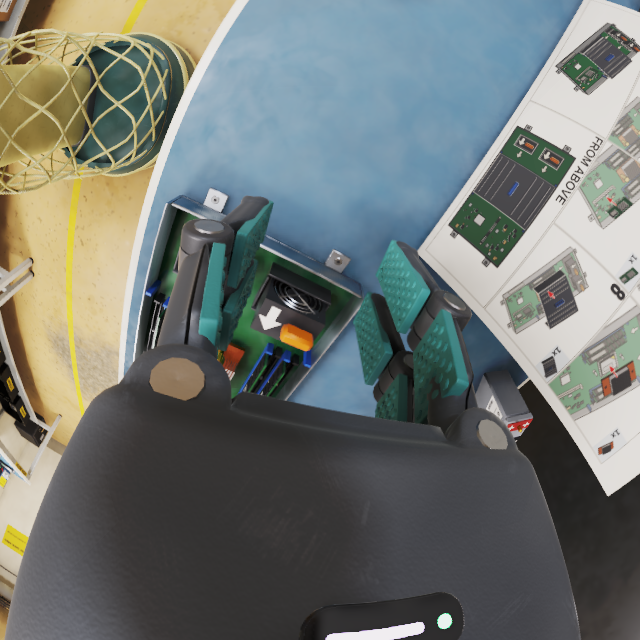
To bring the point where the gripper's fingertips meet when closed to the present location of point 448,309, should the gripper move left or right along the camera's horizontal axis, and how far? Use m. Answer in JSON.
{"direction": "right", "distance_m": 0.042}

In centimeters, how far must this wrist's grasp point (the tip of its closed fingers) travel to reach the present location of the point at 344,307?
20.6

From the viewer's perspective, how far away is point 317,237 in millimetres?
293

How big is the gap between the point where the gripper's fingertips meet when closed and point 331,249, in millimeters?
182

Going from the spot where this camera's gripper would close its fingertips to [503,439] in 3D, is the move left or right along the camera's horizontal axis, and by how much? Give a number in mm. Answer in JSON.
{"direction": "right", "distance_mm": 37}

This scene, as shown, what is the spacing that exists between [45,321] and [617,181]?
2514 millimetres

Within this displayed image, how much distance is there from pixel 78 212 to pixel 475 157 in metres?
1.600

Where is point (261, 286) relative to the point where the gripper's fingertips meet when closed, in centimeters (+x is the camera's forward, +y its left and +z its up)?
(17.2, 5.9, 1.8)

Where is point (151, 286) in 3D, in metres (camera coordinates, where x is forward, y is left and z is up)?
(0.299, 0.191, 0.038)

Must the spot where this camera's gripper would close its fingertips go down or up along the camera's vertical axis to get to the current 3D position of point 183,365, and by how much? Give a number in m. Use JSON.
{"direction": "down", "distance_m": 0.023}

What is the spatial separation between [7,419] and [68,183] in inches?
116.55

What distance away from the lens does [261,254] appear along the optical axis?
296mm

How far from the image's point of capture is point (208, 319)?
51 millimetres

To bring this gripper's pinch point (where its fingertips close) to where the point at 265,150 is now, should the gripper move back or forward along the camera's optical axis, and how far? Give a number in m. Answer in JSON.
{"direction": "forward", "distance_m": 0.113}

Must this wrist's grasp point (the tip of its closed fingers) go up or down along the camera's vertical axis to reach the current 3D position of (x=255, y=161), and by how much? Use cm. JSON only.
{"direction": "up", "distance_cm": 13.2}

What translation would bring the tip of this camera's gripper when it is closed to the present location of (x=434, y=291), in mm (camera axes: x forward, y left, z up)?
(-27, -42, -6)

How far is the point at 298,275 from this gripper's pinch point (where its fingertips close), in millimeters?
183

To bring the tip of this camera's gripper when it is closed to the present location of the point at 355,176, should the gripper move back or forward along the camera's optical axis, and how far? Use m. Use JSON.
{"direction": "forward", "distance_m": 0.128}

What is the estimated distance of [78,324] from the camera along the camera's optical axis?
145.4 centimetres

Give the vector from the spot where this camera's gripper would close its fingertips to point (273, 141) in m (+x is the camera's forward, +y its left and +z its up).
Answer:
(0.108, 0.041, 0.147)
